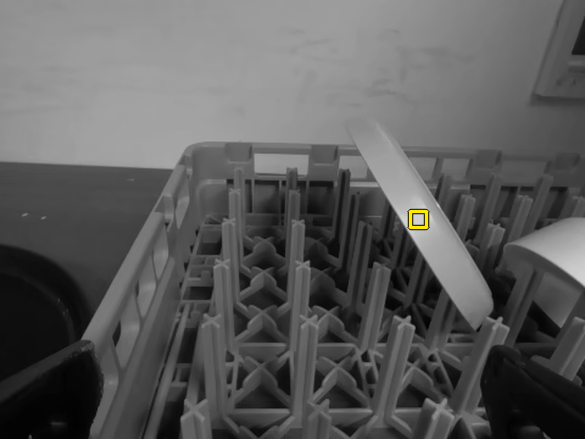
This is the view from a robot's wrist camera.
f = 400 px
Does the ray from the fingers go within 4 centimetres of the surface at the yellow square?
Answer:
No.
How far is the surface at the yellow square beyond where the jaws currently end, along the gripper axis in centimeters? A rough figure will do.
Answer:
~13 centimetres.
